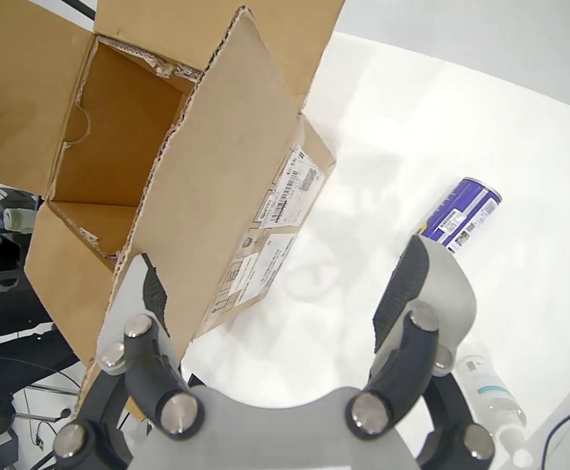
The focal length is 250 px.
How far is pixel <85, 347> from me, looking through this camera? Maybe 30.9 centimetres.
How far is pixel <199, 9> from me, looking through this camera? Maybe 22.1 centimetres.
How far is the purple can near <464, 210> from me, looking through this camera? Maybe 25.7 centimetres.
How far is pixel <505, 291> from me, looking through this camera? Maybe 28.3 centimetres.
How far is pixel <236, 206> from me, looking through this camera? Maybe 18.7 centimetres.
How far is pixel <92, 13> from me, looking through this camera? Maybe 61.2 centimetres.
